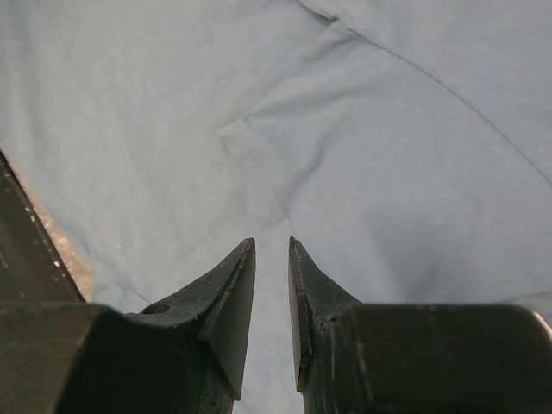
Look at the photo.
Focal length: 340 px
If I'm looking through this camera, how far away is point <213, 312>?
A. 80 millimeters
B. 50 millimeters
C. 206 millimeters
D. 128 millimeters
A
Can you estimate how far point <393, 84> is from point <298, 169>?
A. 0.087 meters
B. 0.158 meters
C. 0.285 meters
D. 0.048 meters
A
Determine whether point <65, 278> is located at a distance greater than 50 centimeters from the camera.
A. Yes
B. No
B
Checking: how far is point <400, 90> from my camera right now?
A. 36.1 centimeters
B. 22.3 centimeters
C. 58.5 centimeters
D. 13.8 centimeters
B
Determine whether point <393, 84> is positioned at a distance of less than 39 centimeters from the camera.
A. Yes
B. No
A
